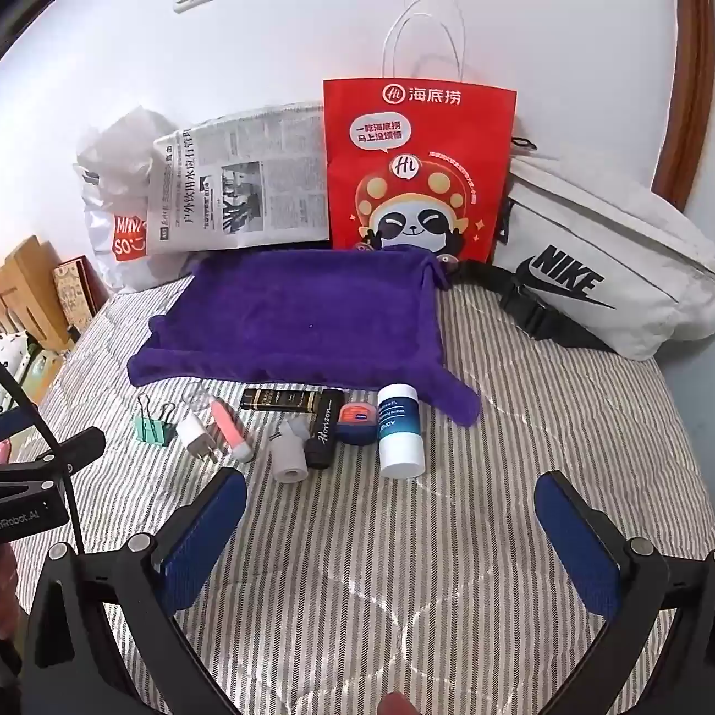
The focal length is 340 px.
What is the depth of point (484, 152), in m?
0.336
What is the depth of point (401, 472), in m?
0.259
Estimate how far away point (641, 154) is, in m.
0.366
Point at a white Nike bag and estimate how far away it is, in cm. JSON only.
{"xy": [602, 249], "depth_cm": 31.7}
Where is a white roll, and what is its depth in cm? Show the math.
Position in the image: (287, 447)
Opposite edges: (270, 454), (304, 449)
Apparent size = √((304 − 270)² + (454 − 449)²) = 34 px
Real size ≈ 2.8 cm
Distance = focal length × real size ÷ apparent size = 340 × 2.8 ÷ 34 = 28.0 cm
